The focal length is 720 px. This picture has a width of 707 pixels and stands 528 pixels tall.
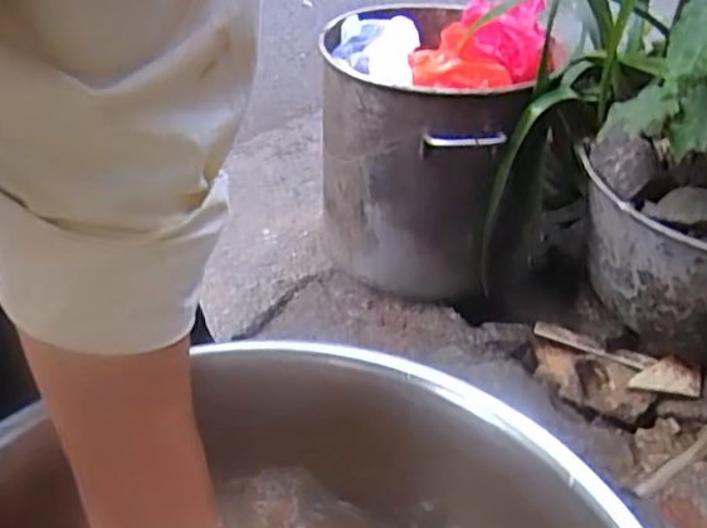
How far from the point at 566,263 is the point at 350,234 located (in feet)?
1.171

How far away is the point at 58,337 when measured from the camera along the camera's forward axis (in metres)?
0.316

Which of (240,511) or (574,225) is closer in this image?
(240,511)

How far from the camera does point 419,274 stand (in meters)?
1.095

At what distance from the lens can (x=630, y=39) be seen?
94.4cm

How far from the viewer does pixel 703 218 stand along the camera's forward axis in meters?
0.812

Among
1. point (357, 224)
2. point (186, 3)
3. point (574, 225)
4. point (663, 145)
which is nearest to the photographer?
point (186, 3)

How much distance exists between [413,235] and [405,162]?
0.119 m

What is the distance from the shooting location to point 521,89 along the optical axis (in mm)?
917

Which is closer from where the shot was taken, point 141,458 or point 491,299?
point 141,458

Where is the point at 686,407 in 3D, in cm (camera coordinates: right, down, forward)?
(44.5, 19.3, 97.1)

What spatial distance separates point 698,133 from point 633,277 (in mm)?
277

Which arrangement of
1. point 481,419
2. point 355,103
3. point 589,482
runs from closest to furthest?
point 589,482, point 481,419, point 355,103

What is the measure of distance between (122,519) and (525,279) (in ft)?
3.000

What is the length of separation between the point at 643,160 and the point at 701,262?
13.7cm

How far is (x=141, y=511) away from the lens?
339mm

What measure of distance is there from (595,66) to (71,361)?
31.95 inches

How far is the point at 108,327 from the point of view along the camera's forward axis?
320mm

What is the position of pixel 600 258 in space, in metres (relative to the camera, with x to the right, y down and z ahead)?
(0.340, -0.008, 1.002)

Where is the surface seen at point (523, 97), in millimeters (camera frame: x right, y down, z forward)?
(215, -210, 918)

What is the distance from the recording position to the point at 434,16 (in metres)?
1.116

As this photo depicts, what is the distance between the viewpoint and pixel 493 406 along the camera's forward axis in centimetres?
36.6
